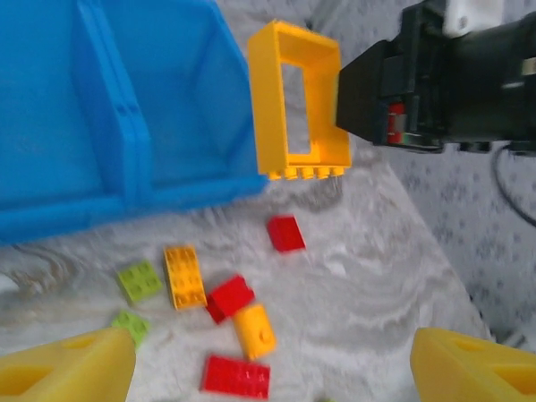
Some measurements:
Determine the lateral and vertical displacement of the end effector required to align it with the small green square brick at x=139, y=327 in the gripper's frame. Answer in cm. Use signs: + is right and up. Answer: -12.1, -15.9
